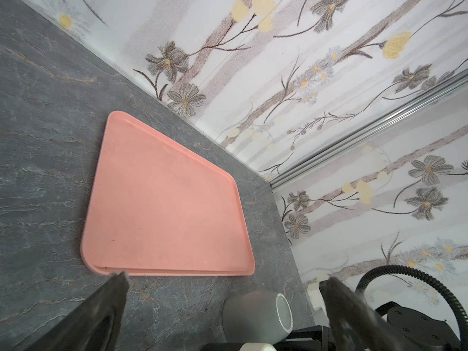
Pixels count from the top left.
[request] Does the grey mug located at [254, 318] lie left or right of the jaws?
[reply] Right
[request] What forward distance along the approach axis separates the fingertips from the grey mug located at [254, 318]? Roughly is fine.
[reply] 5 in
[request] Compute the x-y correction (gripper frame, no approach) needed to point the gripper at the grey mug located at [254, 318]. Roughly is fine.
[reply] Right: 2 in / down: 10 in
